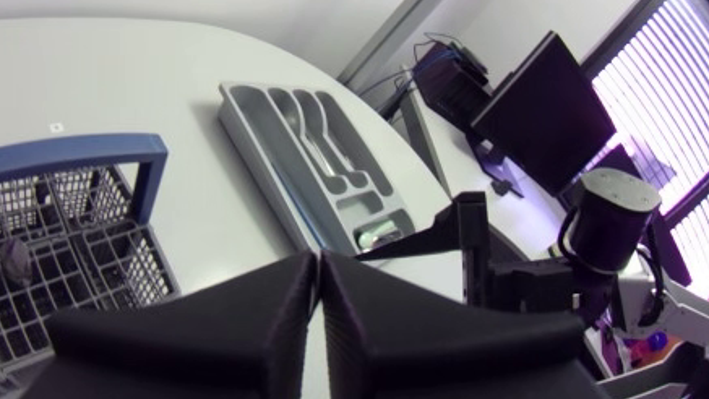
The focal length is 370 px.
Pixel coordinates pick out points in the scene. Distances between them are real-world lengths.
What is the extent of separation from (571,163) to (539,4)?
3.347 ft

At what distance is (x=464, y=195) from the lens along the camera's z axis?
25.3 centimetres

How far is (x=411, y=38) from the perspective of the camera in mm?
1455

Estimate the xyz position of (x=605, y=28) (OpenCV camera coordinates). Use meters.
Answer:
(1.478, -0.915, 1.577)

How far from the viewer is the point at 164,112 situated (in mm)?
487

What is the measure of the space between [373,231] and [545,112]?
0.94 m

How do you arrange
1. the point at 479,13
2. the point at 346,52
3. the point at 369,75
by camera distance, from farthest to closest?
the point at 479,13, the point at 346,52, the point at 369,75

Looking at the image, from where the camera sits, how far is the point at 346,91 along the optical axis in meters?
0.95

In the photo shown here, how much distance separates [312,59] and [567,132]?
1.02m

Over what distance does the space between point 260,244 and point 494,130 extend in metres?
1.02

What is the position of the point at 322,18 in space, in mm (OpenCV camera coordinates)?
(-91, -553, 1028)

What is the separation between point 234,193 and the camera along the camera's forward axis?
495 millimetres

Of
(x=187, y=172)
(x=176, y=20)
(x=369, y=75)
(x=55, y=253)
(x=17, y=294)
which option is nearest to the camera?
(x=17, y=294)

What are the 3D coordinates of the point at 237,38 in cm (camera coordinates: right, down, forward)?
(-26.7, -37.3, 76.2)

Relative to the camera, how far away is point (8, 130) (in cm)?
28.7

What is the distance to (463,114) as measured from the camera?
1.41 m

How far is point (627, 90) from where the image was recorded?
1.72 metres

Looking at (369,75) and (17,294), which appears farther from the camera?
(369,75)

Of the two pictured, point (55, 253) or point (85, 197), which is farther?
point (85, 197)

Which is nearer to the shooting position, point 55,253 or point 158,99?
point 55,253

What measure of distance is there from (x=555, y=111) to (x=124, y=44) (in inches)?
52.91

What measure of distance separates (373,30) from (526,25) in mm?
1128

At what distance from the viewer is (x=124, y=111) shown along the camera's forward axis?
43.4 centimetres
